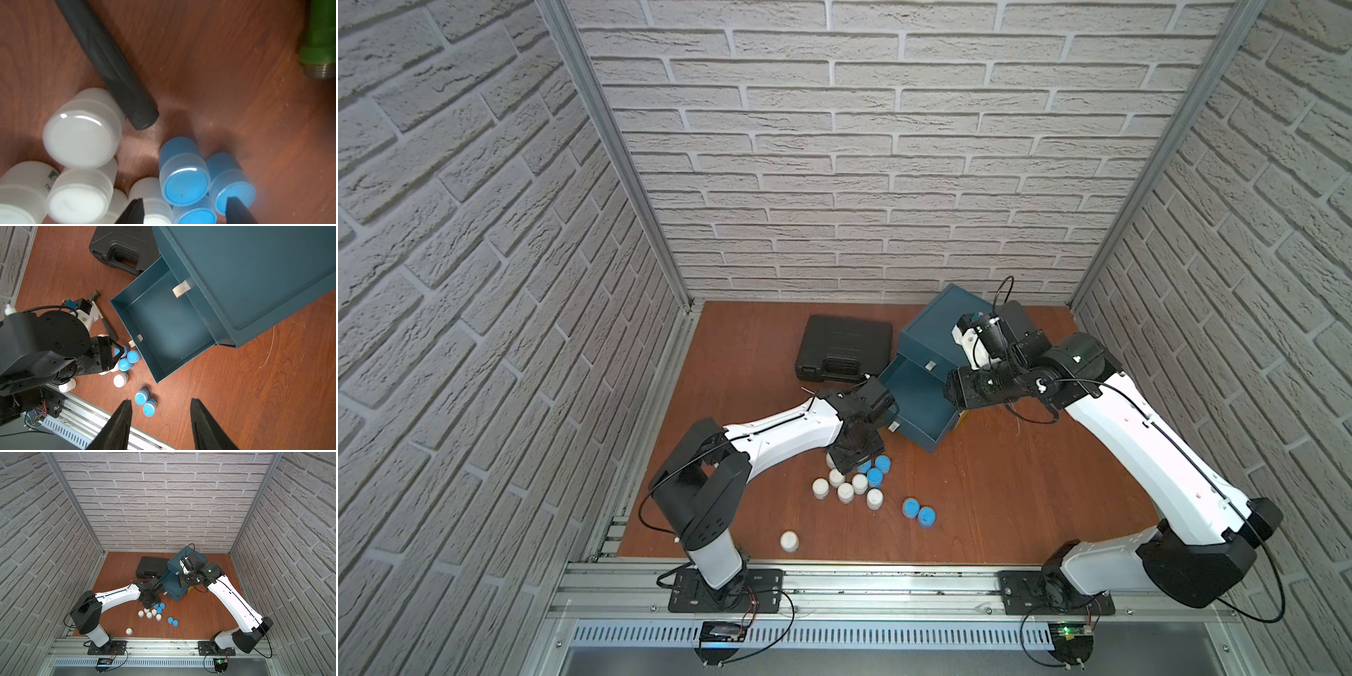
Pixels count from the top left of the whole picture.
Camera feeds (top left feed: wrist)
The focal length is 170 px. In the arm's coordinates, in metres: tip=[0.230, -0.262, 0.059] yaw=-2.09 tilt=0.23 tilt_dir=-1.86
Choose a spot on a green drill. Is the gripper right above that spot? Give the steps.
Green drill: at (324, 8)
Where the gripper would land: (182, 184)
Gap right in the image: about 0.089 m
Gap up in the image: about 0.096 m
Image right, in the arm's axes = (cos(yaw), sin(yaw)) = (cos(-2.09), sin(-2.09)) = (-0.496, -0.868)
Image up, in the arm's axes = (-sin(yaw), cos(yaw)) = (0.868, -0.496)
Move = gap right * image right + gap up * image up = 0.089 * (-0.496, -0.868) + 0.096 * (0.868, -0.496) = (0.039, -0.125) m
Target = tip + move = (0.230, -0.262) + (0.039, -0.125) = (0.269, -0.387) m
Length of the move = sqrt(0.039^2 + (-0.125)^2) = 0.131 m
Lined up (within 0.02 m)? 0.131 >= 0.02, so no
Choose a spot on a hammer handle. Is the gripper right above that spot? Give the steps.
Hammer handle: at (102, 41)
Where the gripper would land: (182, 184)
Gap right in the image: about -0.038 m
Gap up in the image: about 0.080 m
Image right, in the arm's axes = (cos(yaw), sin(yaw)) = (cos(-2.09), sin(-2.09)) = (-0.496, -0.868)
Image up, in the arm's axes = (-sin(yaw), cos(yaw)) = (0.868, -0.496)
Move = gap right * image right + gap up * image up = -0.038 * (-0.496, -0.868) + 0.080 * (0.868, -0.496) = (0.088, -0.007) m
Target = tip + move = (0.230, -0.262) + (0.088, -0.007) = (0.318, -0.269) m
Length of the move = sqrt(0.088^2 + (-0.007)^2) = 0.088 m
Lined up (within 0.02 m)? 0.088 >= 0.02, so no
